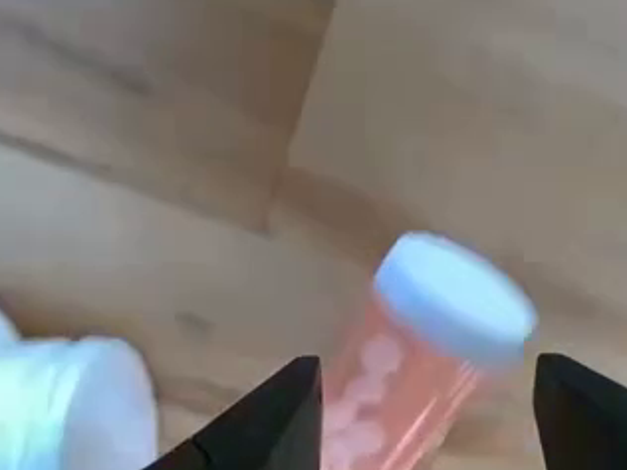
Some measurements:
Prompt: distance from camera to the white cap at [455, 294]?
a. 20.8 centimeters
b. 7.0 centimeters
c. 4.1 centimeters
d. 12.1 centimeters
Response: d

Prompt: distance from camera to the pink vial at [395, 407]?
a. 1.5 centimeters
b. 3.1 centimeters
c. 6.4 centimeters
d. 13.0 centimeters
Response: d

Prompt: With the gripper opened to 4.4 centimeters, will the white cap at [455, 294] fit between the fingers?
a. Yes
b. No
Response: a

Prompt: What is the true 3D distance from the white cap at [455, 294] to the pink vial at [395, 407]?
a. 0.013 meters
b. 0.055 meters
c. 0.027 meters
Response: c

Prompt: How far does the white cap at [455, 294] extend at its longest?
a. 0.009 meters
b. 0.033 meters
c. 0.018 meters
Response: b

